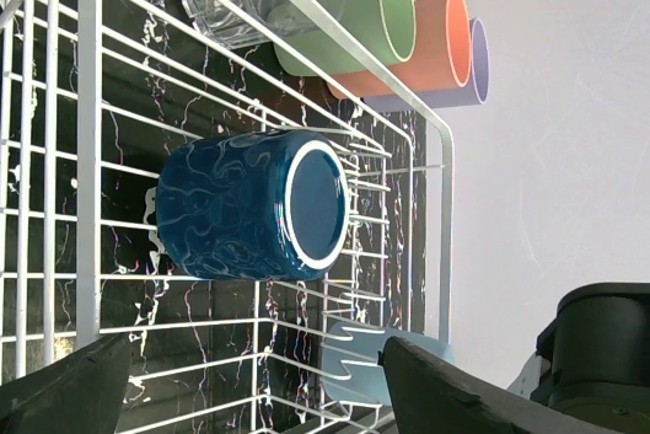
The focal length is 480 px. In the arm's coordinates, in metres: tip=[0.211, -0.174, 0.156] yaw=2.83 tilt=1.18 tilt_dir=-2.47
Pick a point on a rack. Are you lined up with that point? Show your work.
Rack: at (32, 12)
Spot straight below the gripper: (14, 318)
Gap right in the picture ≈ -0.005 m, after correcting for the viewing angle (in raw pixels, the point is right of the landing spot)
Gap up in the picture ≈ 0.144 m
Picture right, in the arm's axes = (cos(yaw), sin(yaw)) = (cos(2.83), sin(2.83)) = (-0.952, 0.307)
Picture up, in the arm's axes = (-sin(yaw), cos(yaw)) = (-0.307, -0.952)
Move = gap right × picture right + gap up × picture up = -0.005 × (-0.952, 0.307) + 0.144 × (-0.307, -0.952) = (-0.039, -0.139) m
Goal = tip + move = (0.211, -0.174) + (-0.039, -0.139) = (0.172, -0.313) m
Distance to move = √((-0.039)² + (-0.139)²) = 0.144 m
Lined up (within 0.02 m)? 0.144 ≥ 0.02, so no
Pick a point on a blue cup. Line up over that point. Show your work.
Blue cup: at (253, 204)
Spot straight below the gripper: (14, 318)
Gap right in the picture ≈ 0.076 m
Gap up in the picture ≈ 0.059 m
Picture right, in the arm's axes = (cos(yaw), sin(yaw)) = (cos(2.83), sin(2.83)) = (-0.952, 0.307)
Picture up, in the arm's axes = (-sin(yaw), cos(yaw)) = (-0.307, -0.952)
Move = gap right × picture right + gap up × picture up = 0.076 × (-0.952, 0.307) + 0.059 × (-0.307, -0.952) = (-0.090, -0.033) m
Goal = tip + move = (0.211, -0.174) + (-0.090, -0.033) = (0.121, -0.207) m
Distance to move = √((-0.090)² + (-0.033)²) = 0.096 m
Already lined up (within 0.02 m)? 0.096 ≥ 0.02, so no
